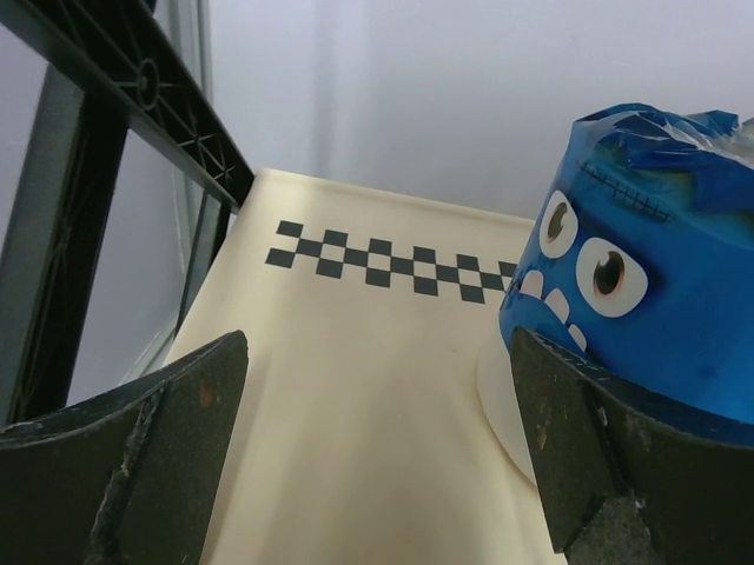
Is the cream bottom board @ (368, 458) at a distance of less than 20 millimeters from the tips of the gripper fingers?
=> no
